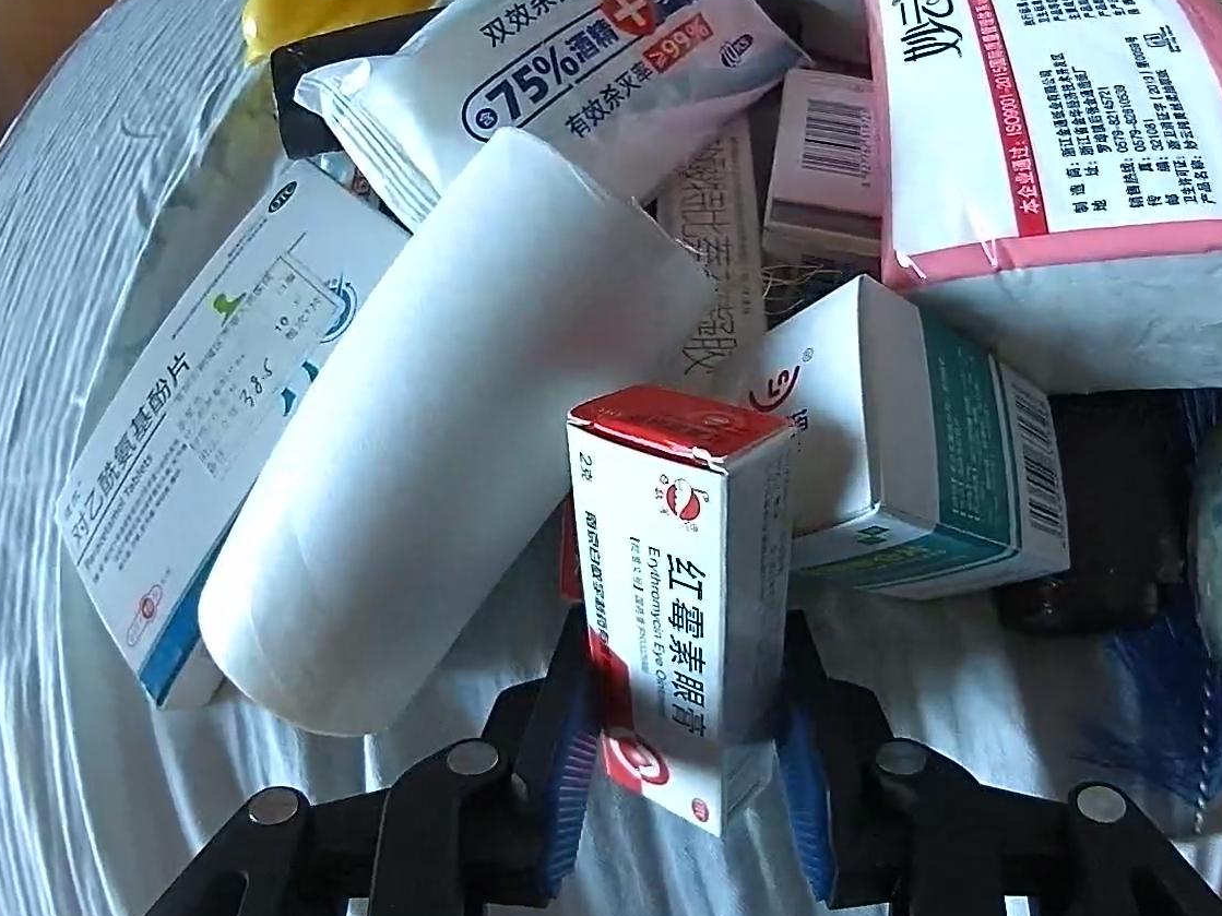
depth relative to the camera, the wipes pack at [582, 46] vs the pink tissue pack at [1082, 90]: farther or closer?
Farther
If the tall red-and-white eye ointment box at [689, 560] were picked up and set down at the white roll at [440, 451], which way would it have moved across the image: left or right?
Left
Work out the camera-relative left/right, up/down and forward/back move that takes the teal-and-white box at [920, 451] to the spot where the wipes pack at [582, 46] is.
5.3 cm to the left, then 8.4 cm up, then 3.3 cm forward
To get to the white roll at [440, 451], what vertical direction in the photo does the pink tissue pack at [1082, 90] need to move in?
Down
Which horizontal direction does the pink tissue pack at [1082, 90] take toward the white roll at [440, 451] in this image, right or left?
Left
On screen, relative to the pink tissue pack at [1082, 90], is the tall red-and-white eye ointment box at [689, 560] up or down?
Down
Is the tall red-and-white eye ointment box at [689, 560] too wide to go between the gripper's fingers at their full opening of 5 cm? Answer yes or no.
No
